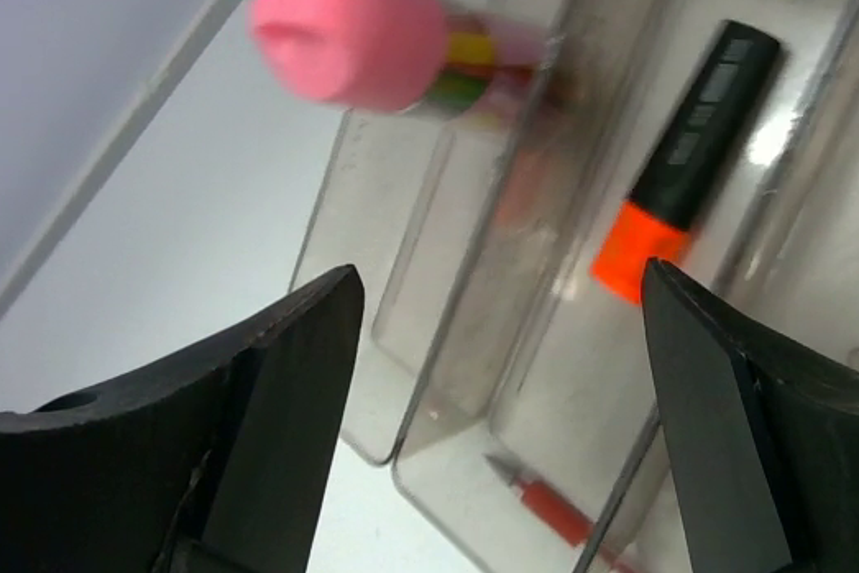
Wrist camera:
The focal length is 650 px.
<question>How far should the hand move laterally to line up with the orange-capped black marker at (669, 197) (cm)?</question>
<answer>right: 5.6</answer>
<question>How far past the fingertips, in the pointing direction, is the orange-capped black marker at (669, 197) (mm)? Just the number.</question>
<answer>62</answer>
